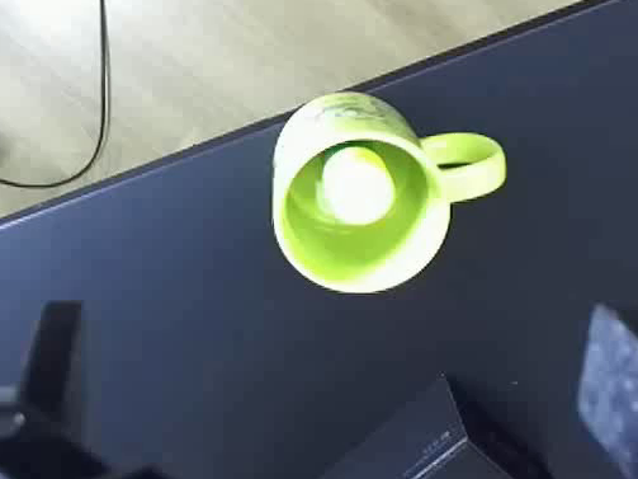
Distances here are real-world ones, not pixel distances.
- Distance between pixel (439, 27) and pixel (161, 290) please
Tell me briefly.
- Somewhere around 0.81 m.
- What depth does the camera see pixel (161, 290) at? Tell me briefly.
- 0.59 m.
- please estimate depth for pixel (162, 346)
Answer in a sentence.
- That's 0.61 m.
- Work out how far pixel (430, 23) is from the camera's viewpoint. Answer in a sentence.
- I'd estimate 1.29 m.
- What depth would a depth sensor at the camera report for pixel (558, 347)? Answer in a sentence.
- I'd estimate 0.62 m.
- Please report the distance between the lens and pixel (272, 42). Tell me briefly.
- Maybe 1.28 m.
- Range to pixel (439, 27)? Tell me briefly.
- Close to 1.29 m.
